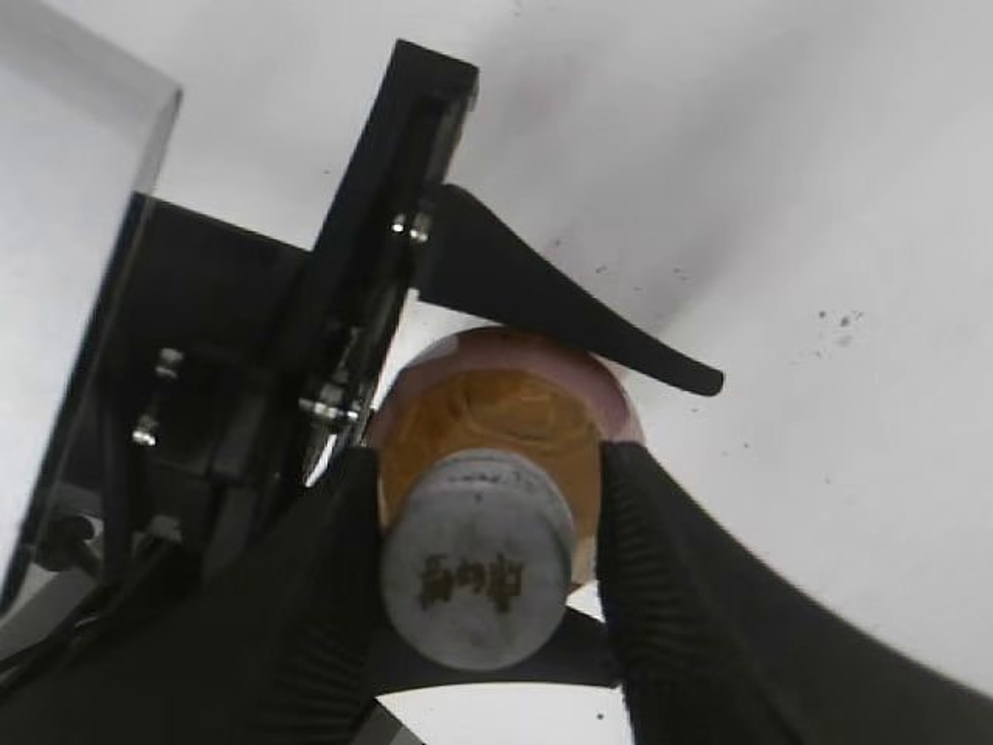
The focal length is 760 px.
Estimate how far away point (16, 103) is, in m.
0.075
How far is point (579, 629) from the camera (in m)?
0.164
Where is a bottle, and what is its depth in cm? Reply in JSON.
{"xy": [487, 430], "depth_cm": 14.2}
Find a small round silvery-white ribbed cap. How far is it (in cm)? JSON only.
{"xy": [481, 539], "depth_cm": 10.7}
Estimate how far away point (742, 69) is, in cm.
30.2
